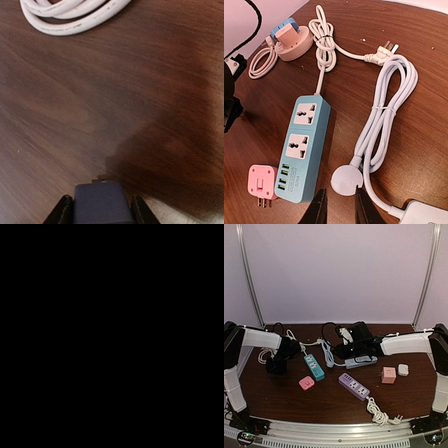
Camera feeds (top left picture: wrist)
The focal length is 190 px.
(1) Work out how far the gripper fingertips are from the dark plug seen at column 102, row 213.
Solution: 17 millimeters
